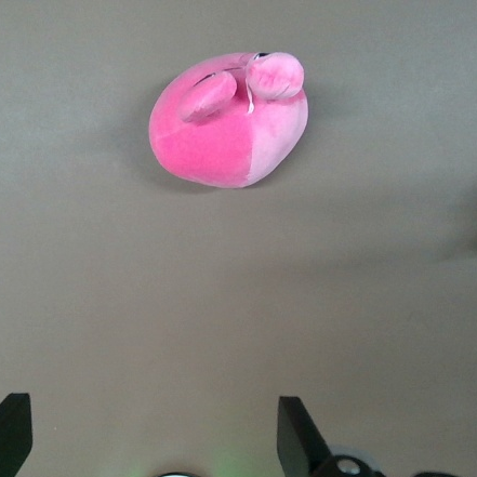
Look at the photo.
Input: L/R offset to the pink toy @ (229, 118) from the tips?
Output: Right: 5.7 centimeters.
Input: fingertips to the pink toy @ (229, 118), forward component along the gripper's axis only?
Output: 26.3 centimeters.
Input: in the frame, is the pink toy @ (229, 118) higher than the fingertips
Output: Yes.
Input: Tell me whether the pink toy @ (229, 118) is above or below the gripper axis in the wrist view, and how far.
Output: Up: 18.3 centimeters.
